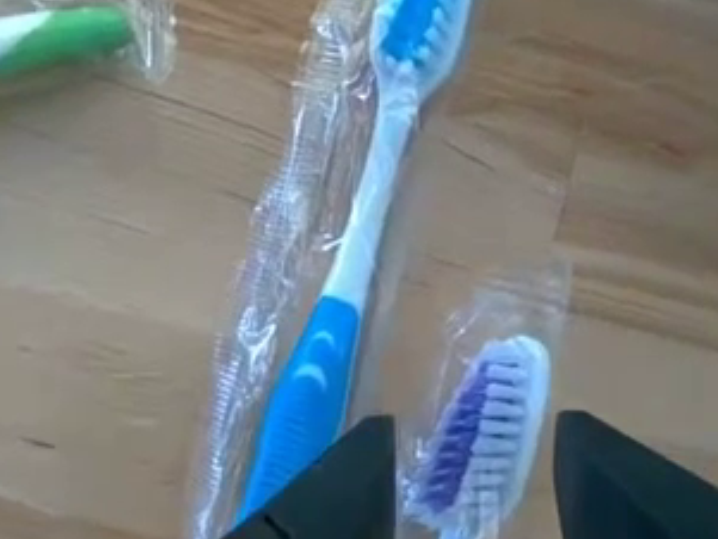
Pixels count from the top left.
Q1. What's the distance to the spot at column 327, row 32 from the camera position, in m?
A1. 0.120

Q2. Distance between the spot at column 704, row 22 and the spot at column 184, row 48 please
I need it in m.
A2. 0.082

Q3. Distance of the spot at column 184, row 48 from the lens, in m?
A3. 0.121

